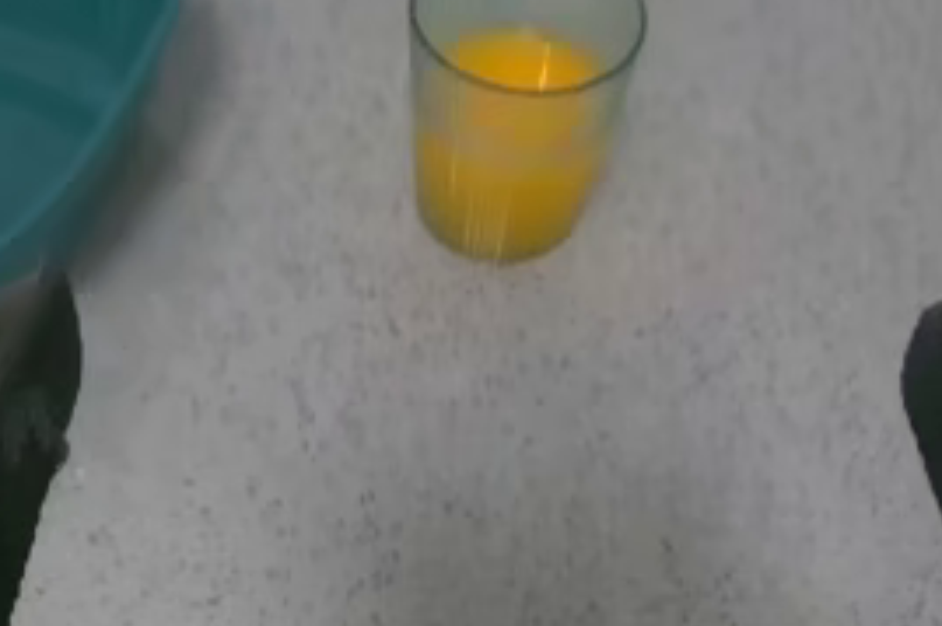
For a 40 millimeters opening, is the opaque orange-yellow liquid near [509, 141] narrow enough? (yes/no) no
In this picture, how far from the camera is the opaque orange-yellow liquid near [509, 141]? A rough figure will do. 16 inches
